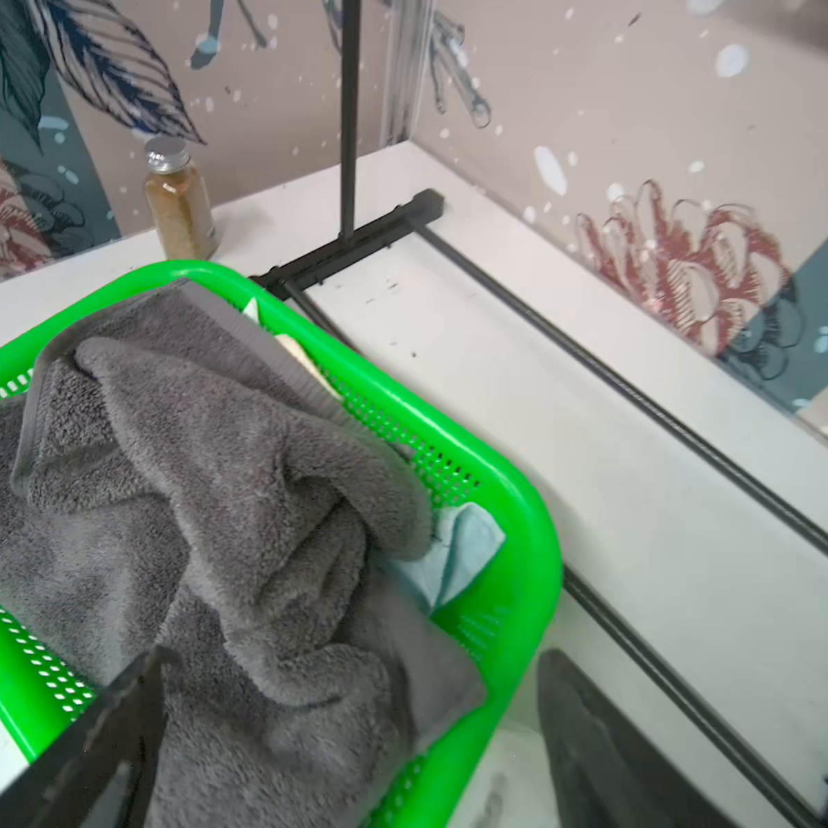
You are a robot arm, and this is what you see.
the light blue towel at (x=463, y=553) L/R of the fingertips ... Right
the grey towel at (x=194, y=467) separation from fingertips ... 14.4 centimetres
end effector approach offset of the light blue towel at (x=463, y=553) ... 17.2 centimetres
